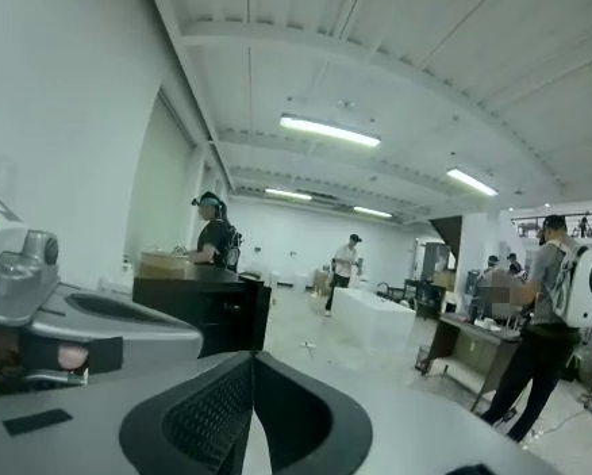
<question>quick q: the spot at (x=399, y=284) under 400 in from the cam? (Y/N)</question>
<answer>Y</answer>
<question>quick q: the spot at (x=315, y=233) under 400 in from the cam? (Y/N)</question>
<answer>Y</answer>
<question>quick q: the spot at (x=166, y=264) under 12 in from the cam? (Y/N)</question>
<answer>N</answer>
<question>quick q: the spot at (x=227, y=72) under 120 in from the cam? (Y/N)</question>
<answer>Y</answer>
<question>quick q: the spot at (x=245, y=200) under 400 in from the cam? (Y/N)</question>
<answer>Y</answer>
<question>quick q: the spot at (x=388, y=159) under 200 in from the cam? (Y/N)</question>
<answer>Y</answer>
